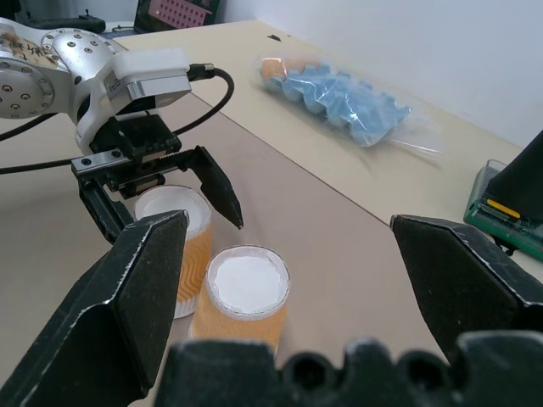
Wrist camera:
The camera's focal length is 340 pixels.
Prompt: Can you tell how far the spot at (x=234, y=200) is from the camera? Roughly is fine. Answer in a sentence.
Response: The camera is separated from the spot at (x=234, y=200) by 28 centimetres.

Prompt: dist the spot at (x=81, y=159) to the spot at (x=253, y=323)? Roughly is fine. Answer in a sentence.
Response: The segment joining the spot at (x=81, y=159) and the spot at (x=253, y=323) has a length of 15 centimetres.

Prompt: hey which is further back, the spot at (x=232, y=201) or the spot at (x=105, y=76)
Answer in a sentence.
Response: Given the spot at (x=232, y=201) and the spot at (x=105, y=76), the farther one from the lens is the spot at (x=232, y=201).

